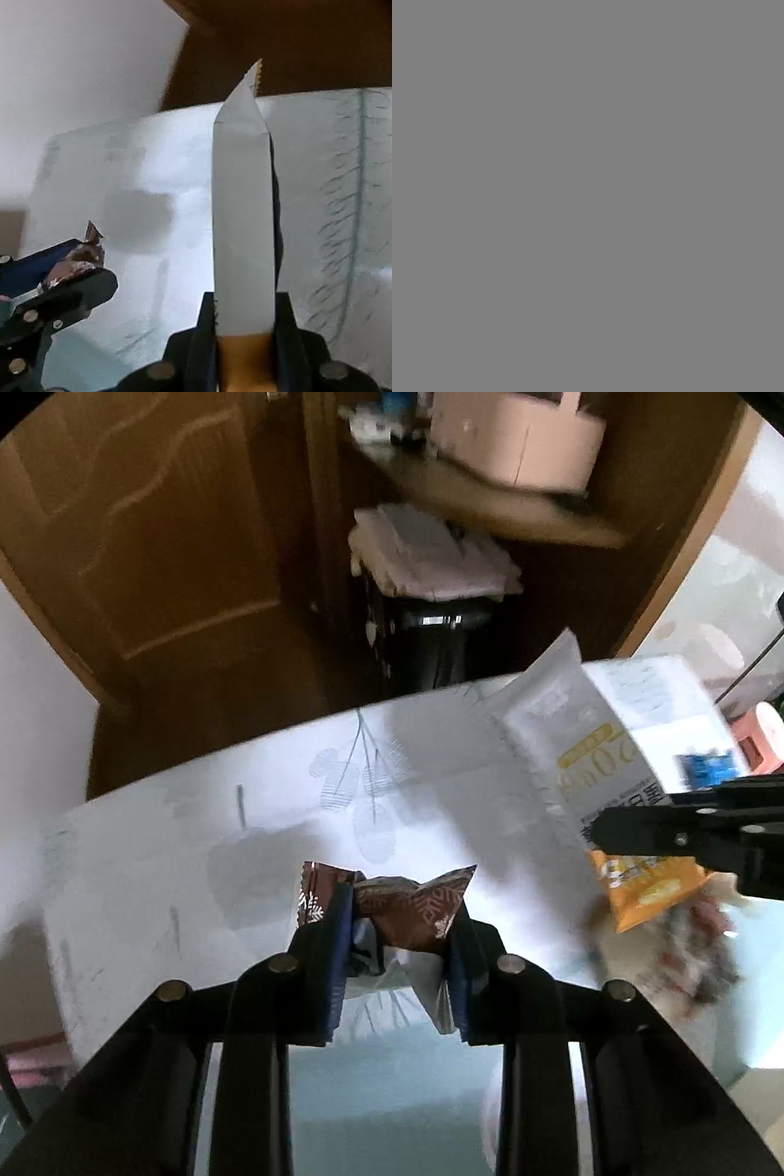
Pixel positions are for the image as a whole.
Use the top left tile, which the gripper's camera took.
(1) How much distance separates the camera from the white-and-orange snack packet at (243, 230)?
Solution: 0.097m.
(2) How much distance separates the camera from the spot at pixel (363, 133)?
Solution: 0.181m.
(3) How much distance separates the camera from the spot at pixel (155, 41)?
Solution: 1.209m.
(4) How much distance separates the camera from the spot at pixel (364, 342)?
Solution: 0.150m.
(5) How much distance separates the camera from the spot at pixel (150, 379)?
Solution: 0.075m.
